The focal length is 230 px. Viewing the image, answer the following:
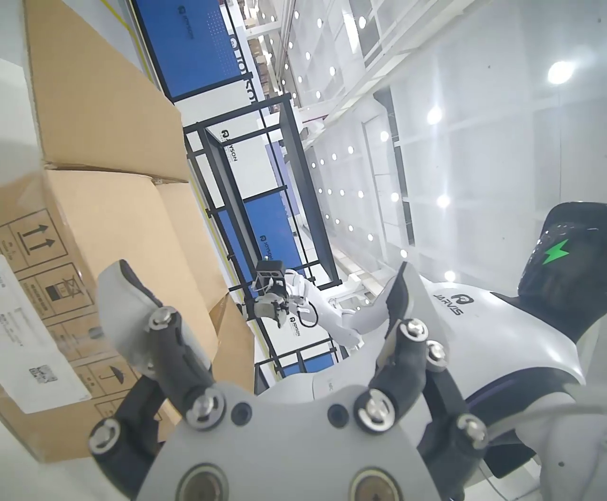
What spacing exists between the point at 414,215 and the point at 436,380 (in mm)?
6235

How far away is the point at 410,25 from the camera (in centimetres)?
356.6

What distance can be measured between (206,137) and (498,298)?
3.187ft

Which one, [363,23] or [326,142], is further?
[326,142]

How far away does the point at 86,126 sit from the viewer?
0.532 feet

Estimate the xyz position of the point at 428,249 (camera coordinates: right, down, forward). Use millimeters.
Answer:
(3388, -113, 5489)

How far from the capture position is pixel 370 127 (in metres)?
5.51

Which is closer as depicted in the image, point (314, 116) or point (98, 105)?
point (98, 105)

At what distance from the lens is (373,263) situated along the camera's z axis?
22.202 feet

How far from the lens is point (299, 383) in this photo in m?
0.50

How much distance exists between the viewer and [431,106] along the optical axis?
4.43 m

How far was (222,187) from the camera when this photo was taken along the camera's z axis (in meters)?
0.89

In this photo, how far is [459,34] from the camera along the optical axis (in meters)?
3.56

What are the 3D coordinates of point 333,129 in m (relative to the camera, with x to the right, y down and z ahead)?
(1.227, -3.524, 6.347)

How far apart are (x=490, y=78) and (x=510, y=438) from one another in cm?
547.6

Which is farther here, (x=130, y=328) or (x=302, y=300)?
(x=302, y=300)

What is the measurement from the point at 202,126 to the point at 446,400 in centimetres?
97.5
